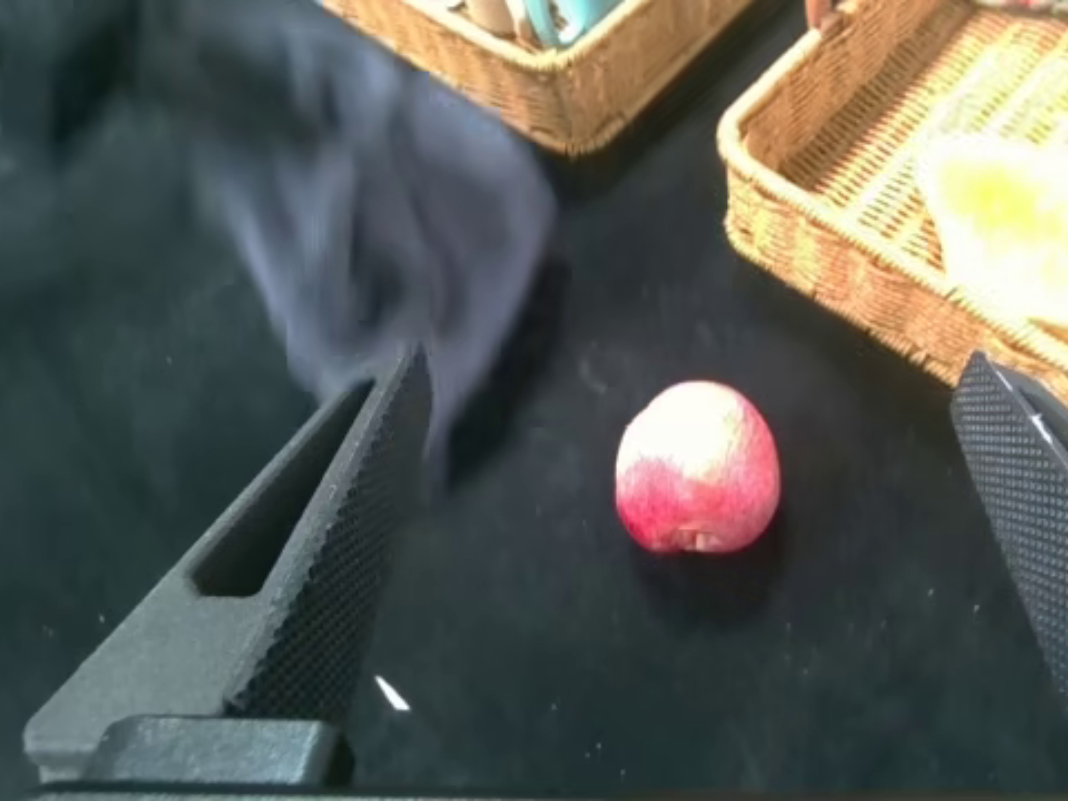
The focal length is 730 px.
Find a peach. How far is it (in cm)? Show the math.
Pixel: (697, 466)
Edge pixels: (697, 381), (697, 550)
Size in the image = 550 − 381 = 169 px
Actual size ≈ 6.8 cm
Distance from the camera = focal length × actual size ÷ size in the image = 730 × 6.8 ÷ 169 = 29.4 cm
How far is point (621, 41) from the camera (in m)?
0.384
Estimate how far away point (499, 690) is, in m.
0.316
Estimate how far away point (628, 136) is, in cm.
42.8
